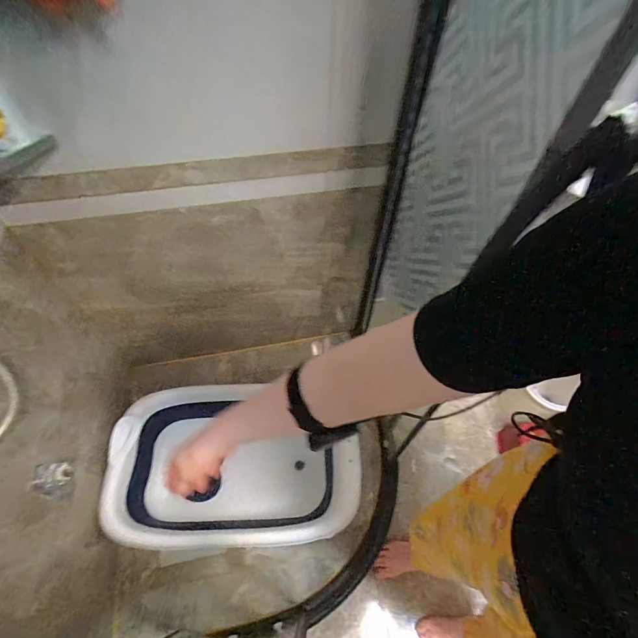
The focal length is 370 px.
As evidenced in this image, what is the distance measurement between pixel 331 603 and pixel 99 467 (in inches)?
32.83

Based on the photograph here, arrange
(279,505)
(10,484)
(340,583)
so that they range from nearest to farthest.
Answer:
(10,484)
(340,583)
(279,505)

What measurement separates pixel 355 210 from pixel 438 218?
344mm

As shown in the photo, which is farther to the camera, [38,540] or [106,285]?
[106,285]

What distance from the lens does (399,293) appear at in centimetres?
103.9

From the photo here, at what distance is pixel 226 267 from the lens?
3.974 feet

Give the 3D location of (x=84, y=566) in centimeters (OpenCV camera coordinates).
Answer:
(-64.5, 68.0, 101.0)

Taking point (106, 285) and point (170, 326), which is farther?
point (170, 326)

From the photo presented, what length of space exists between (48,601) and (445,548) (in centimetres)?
90.1

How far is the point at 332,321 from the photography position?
154.3cm

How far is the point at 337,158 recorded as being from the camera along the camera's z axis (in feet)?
2.906

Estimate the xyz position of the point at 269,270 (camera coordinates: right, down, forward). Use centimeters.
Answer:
(-16.6, -16.4, 124.2)

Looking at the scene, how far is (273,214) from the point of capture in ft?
3.348

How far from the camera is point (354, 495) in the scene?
1.148 m

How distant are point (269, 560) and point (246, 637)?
19.7 cm

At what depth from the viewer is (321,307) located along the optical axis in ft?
4.784

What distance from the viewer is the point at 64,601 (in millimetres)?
888

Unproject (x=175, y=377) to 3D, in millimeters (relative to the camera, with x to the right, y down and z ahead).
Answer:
(-578, 236, 1473)

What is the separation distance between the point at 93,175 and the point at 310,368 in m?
0.765

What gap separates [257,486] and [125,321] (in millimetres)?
746

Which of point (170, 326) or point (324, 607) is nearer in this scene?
point (324, 607)

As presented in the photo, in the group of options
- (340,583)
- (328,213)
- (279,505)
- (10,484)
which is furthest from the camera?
(279,505)

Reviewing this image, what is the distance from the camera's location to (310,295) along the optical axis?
1.388 meters
